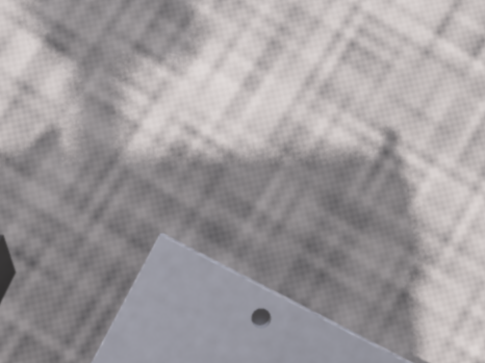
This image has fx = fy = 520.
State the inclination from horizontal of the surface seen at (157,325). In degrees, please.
0 degrees
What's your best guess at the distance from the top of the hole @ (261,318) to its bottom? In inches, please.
0.2 inches
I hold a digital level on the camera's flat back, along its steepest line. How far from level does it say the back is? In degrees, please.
6 degrees
